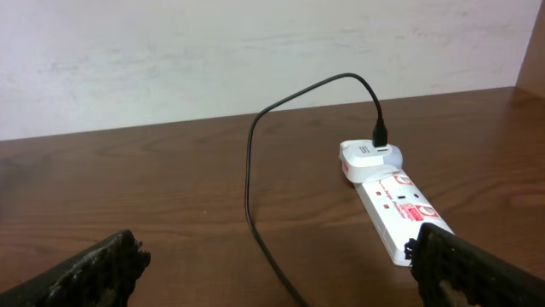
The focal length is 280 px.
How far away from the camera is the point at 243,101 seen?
0.60m

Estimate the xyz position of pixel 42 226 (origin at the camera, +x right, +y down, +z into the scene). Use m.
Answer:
(-0.306, 0.100, 0.367)

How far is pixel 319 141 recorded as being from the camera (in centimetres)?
48.0

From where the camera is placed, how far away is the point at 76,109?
59.1 cm

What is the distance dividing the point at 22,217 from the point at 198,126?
0.32 metres

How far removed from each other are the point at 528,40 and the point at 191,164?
712mm

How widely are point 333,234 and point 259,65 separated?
383 mm

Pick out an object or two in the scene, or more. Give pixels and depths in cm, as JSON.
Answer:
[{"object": "charger", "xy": [248, 178], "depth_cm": 37.3}, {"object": "socket", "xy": [398, 205], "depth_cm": 29.6}]

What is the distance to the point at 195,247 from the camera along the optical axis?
0.31 m

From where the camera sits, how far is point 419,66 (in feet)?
1.90

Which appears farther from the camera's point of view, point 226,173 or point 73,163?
point 73,163

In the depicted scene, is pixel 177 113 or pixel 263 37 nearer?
pixel 263 37

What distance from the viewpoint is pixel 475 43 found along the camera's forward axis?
22.03 inches

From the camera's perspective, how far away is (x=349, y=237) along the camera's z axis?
0.970 feet

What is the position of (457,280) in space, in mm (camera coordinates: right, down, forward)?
(51, 35, 75)

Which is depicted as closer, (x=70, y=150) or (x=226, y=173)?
(x=226, y=173)

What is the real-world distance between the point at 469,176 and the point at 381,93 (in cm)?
29.1

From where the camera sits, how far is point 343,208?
0.34m
